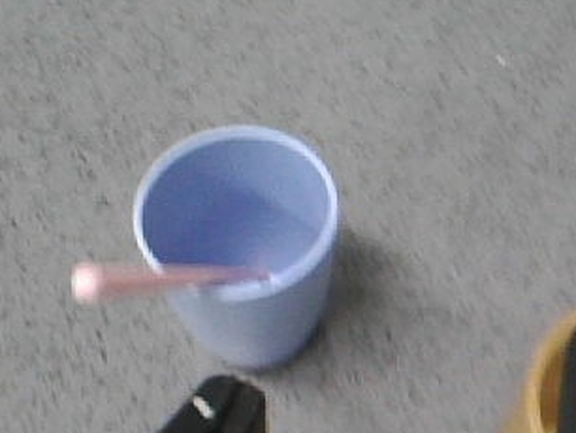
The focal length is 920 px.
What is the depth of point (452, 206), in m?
0.49
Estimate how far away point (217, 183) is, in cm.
39.6
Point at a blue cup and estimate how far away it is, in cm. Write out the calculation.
Pixel: (236, 194)
Edge pixels: (192, 135), (305, 337)
Apparent span = sqrt((305 - 192)^2 + (337 - 135)^2) = 231 px
Actual span: about 10.4 cm
Depth = focal length * actual span / apparent span = 920 * 10.4 / 231 = 41.4 cm
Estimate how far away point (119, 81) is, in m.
0.53
